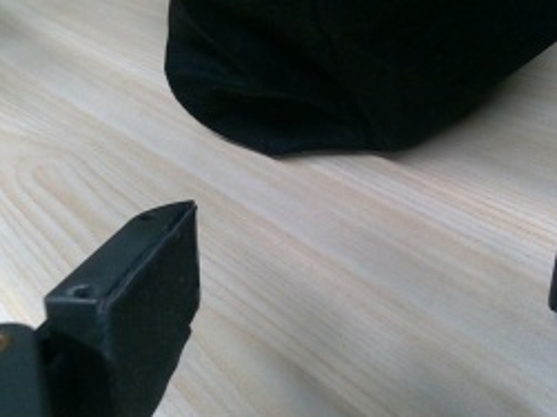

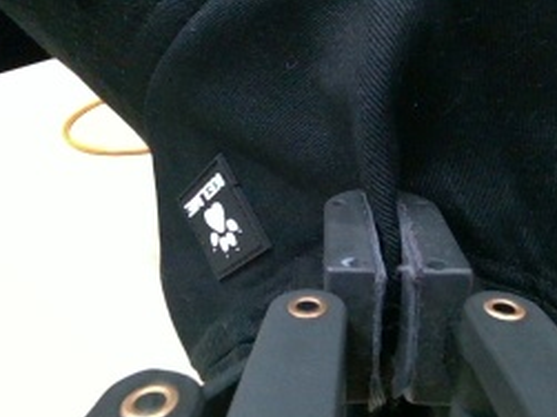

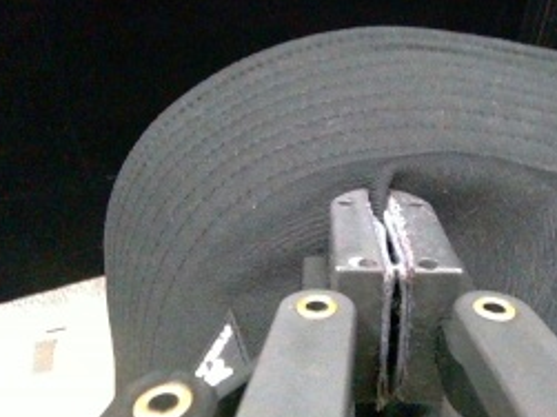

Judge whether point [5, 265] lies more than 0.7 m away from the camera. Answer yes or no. yes
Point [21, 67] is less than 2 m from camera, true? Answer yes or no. yes
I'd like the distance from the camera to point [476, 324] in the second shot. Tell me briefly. 0.063 m from the camera.
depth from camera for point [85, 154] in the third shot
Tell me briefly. About 1.103 m from the camera.
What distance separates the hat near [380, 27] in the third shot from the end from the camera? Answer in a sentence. The camera is 0.137 m from the hat near [380, 27] in the third shot from the end.
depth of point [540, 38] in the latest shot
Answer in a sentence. Its depth is about 1.180 m.
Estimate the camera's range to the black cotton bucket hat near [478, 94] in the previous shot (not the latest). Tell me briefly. Looks like 0.089 m.
